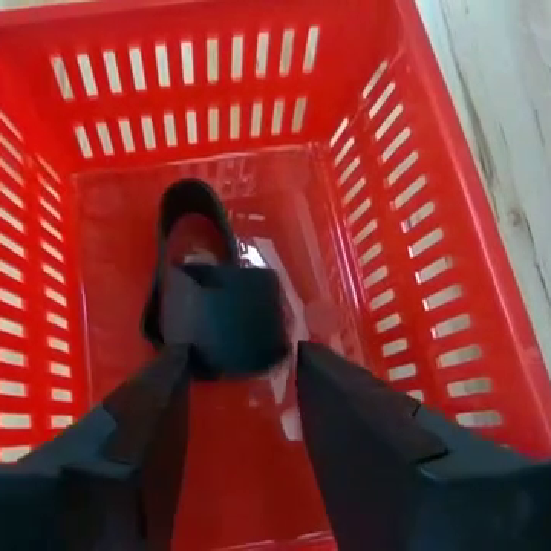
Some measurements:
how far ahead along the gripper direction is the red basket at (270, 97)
0.07 metres

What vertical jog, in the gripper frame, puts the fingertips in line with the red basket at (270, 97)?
Up by 0.06 metres

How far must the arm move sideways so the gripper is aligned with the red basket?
Right by 0.01 metres

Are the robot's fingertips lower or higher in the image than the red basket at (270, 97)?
Lower

